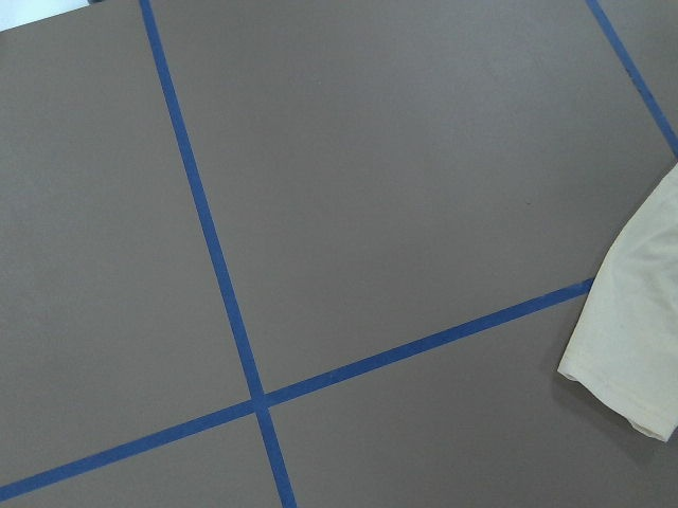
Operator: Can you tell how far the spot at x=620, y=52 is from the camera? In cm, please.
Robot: 44.7cm
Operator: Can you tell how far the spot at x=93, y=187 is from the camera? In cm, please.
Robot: 41.5cm
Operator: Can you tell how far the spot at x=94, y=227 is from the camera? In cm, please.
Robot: 40.6cm
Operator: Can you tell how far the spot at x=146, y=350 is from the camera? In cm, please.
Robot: 38.0cm
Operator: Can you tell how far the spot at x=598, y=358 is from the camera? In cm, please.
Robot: 36.8cm
